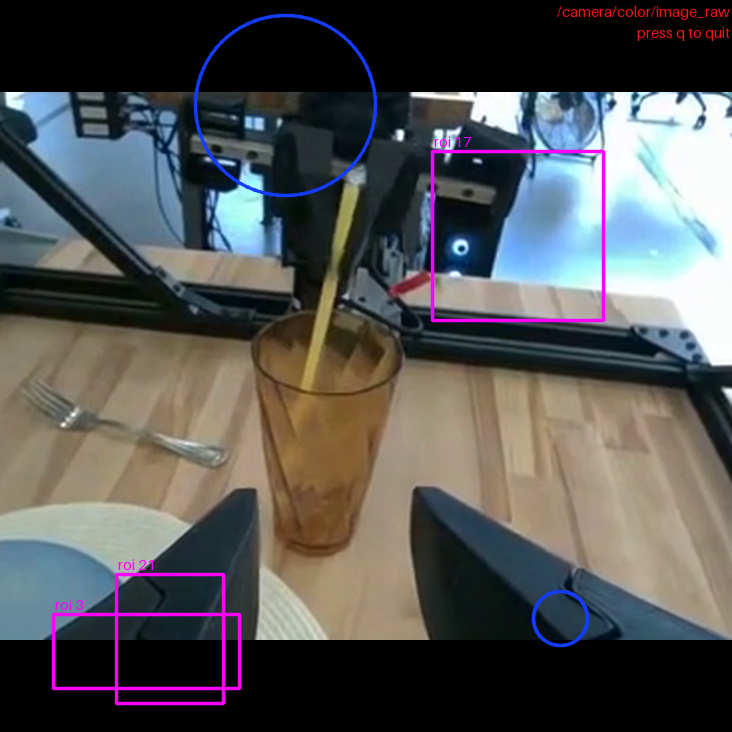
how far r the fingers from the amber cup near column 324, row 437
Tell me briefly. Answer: Approximately 10.7 inches.
